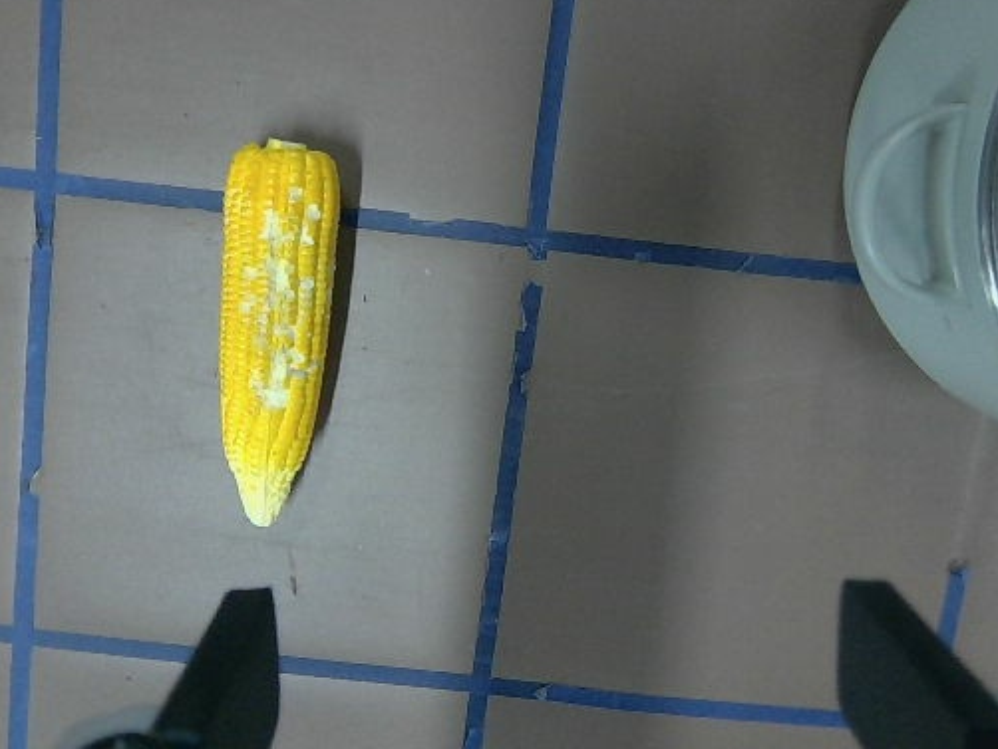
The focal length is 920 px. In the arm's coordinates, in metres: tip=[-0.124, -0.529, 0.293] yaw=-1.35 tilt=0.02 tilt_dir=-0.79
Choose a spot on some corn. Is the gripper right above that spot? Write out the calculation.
Corn: pixel (281, 211)
Going straight down, the gripper lands at: (498, 330)
Error right in the image ≈ -0.095 m
Error up in the image ≈ 0.062 m
Image right, in the arm's axes = (cos(yaw), sin(yaw)) = (cos(-1.35), sin(-1.35)) = (0.219, -0.976)
Image up, in the arm's axes = (-sin(yaw), cos(yaw)) = (0.976, 0.219)
Move = error right × image right + error up × image up = -0.095 × (0.219, -0.976) + 0.062 × (0.976, 0.219) = (0.040, 0.106) m
Goal = tip + move = (-0.124, -0.529) + (0.040, 0.106) = (-0.084, -0.423) m
Length of the move = √(0.040² + 0.106²) = 0.113 m
Lined up (within 0.02 m)? 0.113 ≥ 0.02, so no
